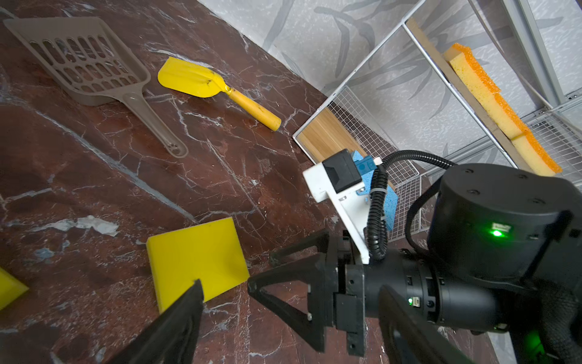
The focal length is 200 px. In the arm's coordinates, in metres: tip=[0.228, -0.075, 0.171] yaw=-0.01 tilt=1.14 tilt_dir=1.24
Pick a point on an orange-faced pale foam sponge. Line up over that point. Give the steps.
Orange-faced pale foam sponge: pixel (459, 57)
Spot straight below the gripper: (193, 313)
Error right in the image ~ 0.197 m
Error up in the image ~ 0.257 m
Image right, in the arm's axes = (cos(yaw), sin(yaw)) = (cos(-0.01), sin(-0.01)) = (1.000, -0.010)
Image up, in the arm's axes = (-sin(yaw), cos(yaw)) = (0.010, 1.000)
Move = error right * image right + error up * image up = 0.197 * (1.000, -0.010) + 0.257 * (0.010, 1.000) = (0.200, 0.255) m
Target = tip + move = (0.228, -0.075) + (0.200, 0.255) = (0.428, 0.180) m
Length of the move = sqrt(0.200**2 + 0.255**2) = 0.324 m
Lined up before the move (within 0.02 m)? 0.324 >= 0.02, so no
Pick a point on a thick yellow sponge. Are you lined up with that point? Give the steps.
Thick yellow sponge: pixel (524, 140)
Spot straight below the gripper: (193, 313)
Error right in the image ~ 0.322 m
Error up in the image ~ 0.185 m
Image right, in the arm's axes = (cos(yaw), sin(yaw)) = (cos(-0.01), sin(-0.01)) = (1.000, -0.010)
Image up, in the arm's axes = (-sin(yaw), cos(yaw)) = (0.010, 1.000)
Move = error right * image right + error up * image up = 0.322 * (1.000, -0.010) + 0.185 * (0.010, 1.000) = (0.324, 0.182) m
Target = tip + move = (0.228, -0.075) + (0.324, 0.182) = (0.552, 0.107) m
Length of the move = sqrt(0.324**2 + 0.182**2) = 0.372 m
Lined up (within 0.02 m)? 0.372 >= 0.02, so no
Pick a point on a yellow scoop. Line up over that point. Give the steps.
Yellow scoop: pixel (182, 76)
Spot straight below the gripper: (193, 313)
Error right in the image ~ -0.089 m
Error up in the image ~ 0.283 m
Image right, in the arm's axes = (cos(yaw), sin(yaw)) = (cos(-0.01), sin(-0.01)) = (1.000, -0.010)
Image up, in the arm's axes = (-sin(yaw), cos(yaw)) = (0.010, 1.000)
Move = error right * image right + error up * image up = -0.089 * (1.000, -0.010) + 0.283 * (0.010, 1.000) = (-0.086, 0.284) m
Target = tip + move = (0.228, -0.075) + (-0.086, 0.284) = (0.142, 0.209) m
Length of the move = sqrt((-0.086)**2 + 0.284**2) = 0.297 m
Lined up before the move (within 0.02 m)? 0.297 >= 0.02, so no
